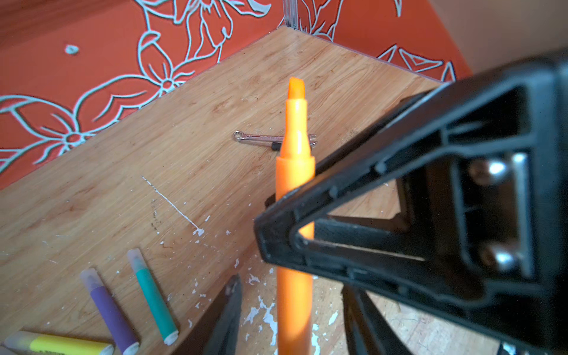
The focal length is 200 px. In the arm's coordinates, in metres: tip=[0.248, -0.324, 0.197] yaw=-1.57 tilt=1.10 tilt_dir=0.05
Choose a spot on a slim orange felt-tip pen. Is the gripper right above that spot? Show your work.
Slim orange felt-tip pen: at (295, 172)
Spot straight below the gripper: (287, 285)
Error right in the picture ≈ 0.007 m
Error up in the picture ≈ 0.028 m
Picture right, in the arm's axes = (cos(yaw), sin(yaw)) = (cos(-1.57), sin(-1.57)) = (0.001, -1.000)
Picture up, in the arm's axes = (-sin(yaw), cos(yaw)) = (1.000, 0.001)
Move = error right * picture right + error up * picture up = 0.007 * (0.001, -1.000) + 0.028 * (1.000, 0.001) = (0.028, -0.007) m
New position = tip + move = (0.248, -0.324) + (0.028, -0.007) = (0.276, -0.331) m
Length of the move = sqrt(0.028^2 + (-0.007)^2) = 0.029 m
Lined up (within 0.02 m)? 0.029 >= 0.02, so no
